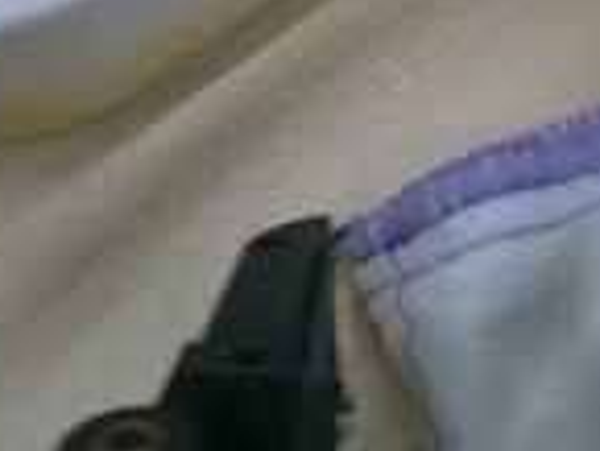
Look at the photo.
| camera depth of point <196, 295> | 12.4 cm |
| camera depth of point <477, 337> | 9.7 cm |
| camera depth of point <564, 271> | 10.6 cm |
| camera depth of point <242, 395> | 7.2 cm |
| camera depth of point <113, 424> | 7.1 cm |
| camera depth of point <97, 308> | 12.3 cm |
